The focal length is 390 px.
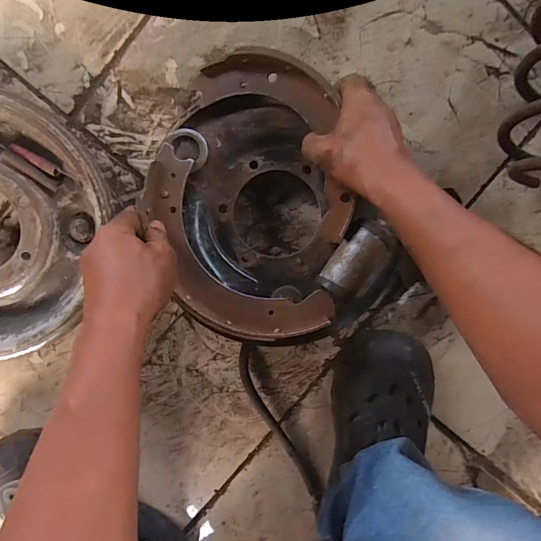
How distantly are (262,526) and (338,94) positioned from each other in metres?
0.53

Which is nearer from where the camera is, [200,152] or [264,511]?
[200,152]

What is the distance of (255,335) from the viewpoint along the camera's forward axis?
0.37m

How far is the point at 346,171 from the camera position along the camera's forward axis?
32.6cm

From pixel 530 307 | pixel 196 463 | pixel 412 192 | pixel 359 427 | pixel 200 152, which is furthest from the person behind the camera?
pixel 196 463

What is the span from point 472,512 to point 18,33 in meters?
0.56

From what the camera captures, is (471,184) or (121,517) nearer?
(121,517)

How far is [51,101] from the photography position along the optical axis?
41.9 centimetres

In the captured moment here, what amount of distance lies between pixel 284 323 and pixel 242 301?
0.150 ft

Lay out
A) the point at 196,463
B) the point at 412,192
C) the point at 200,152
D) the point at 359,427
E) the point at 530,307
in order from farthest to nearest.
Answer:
the point at 196,463
the point at 359,427
the point at 200,152
the point at 412,192
the point at 530,307

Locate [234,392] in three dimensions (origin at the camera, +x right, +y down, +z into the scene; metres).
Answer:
(-0.044, 0.150, 0.485)

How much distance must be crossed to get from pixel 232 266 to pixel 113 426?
20.1 centimetres

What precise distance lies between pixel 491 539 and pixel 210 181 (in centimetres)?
36.0

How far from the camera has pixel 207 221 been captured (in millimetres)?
414

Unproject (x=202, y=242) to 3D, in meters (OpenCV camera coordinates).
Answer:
(-0.071, -0.029, 0.408)

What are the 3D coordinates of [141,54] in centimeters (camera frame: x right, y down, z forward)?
(-13.6, -22.9, 41.6)

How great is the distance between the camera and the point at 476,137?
1.486 ft

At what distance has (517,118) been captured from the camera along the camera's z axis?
398mm

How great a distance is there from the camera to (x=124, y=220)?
0.34 meters

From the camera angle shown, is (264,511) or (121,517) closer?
(121,517)

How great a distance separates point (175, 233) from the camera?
38.3cm

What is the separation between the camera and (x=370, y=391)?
0.44m

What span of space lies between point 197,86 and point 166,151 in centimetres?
8.9
